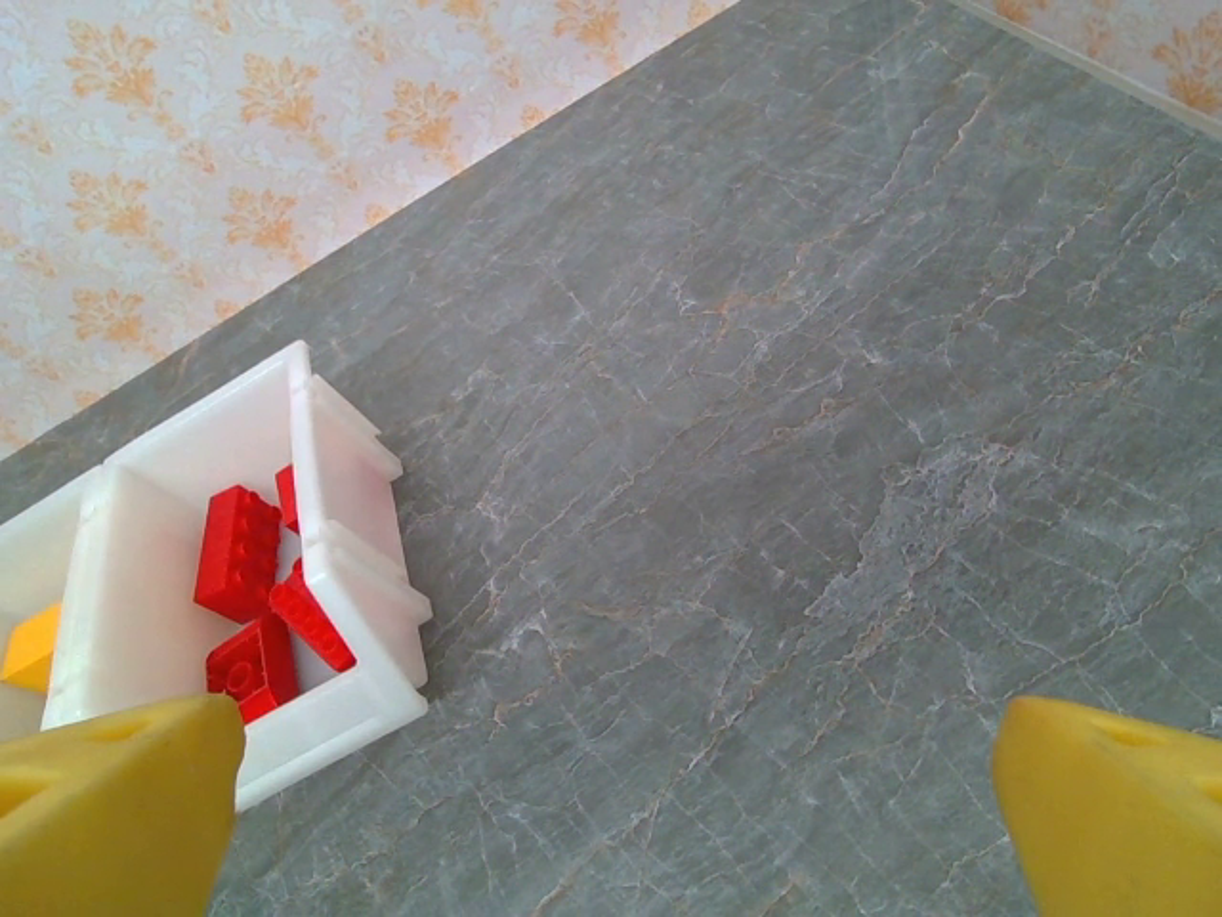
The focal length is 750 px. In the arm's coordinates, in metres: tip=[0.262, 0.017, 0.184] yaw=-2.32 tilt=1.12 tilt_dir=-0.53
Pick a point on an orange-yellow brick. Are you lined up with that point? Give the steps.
Orange-yellow brick: pixel (31, 640)
Going straight down, the gripper lands at: (860, 874)
Gap right in the image ~ -0.391 m
Gap up in the image ~ 0.118 m
Image right, in the arm's axes = (cos(yaw), sin(yaw)) = (cos(-2.32), sin(-2.32)) = (-0.681, -0.732)
Image up, in the arm's axes = (-sin(yaw), cos(yaw)) = (0.732, -0.681)
Move = gap right * image right + gap up * image up = -0.391 * (-0.681, -0.732) + 0.118 * (0.732, -0.681) = (0.353, 0.206) m
Target = tip + move = (0.262, 0.017) + (0.353, 0.206) = (0.615, 0.223) m
Length of the move = sqrt(0.353**2 + 0.206**2) = 0.409 m
Lined up (within 0.02 m)? 0.409 >= 0.02, so no
